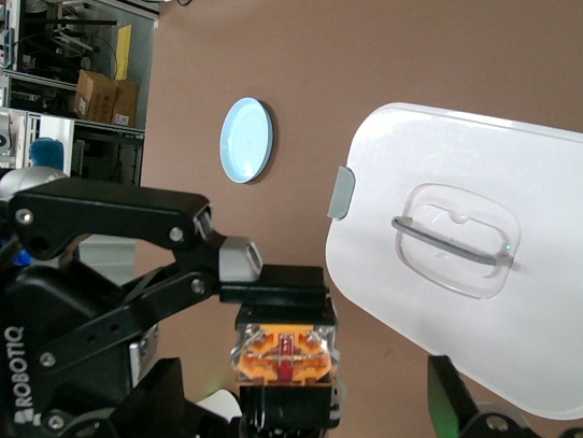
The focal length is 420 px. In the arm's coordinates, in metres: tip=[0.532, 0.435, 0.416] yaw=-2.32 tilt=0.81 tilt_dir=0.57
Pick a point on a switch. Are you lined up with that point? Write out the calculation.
Switch: at (288, 356)
Spot straight below the gripper: (541, 294)
Error right in the image ≈ 0.021 m, after correcting for the viewing angle (in raw pixels, the point is left of the landing spot)
Error up in the image ≈ 0.013 m, after correcting for the viewing angle (in raw pixels, the point is below the landing spot)
Image right, in the arm's axes = (cos(yaw), sin(yaw)) = (cos(-2.32), sin(-2.32)) = (-0.681, -0.732)
Image up, in the arm's axes = (-sin(yaw), cos(yaw)) = (0.732, -0.681)
Move = error right * image right + error up * image up = 0.021 * (-0.681, -0.732) + 0.013 * (0.732, -0.681) = (-0.005, -0.024) m
Goal = tip + move = (0.532, 0.435) + (-0.005, -0.024) = (0.527, 0.411) m
Distance to move = sqrt((-0.005)^2 + (-0.024)^2) = 0.025 m
Lined up (within 0.02 m)? 0.025 >= 0.02, so no
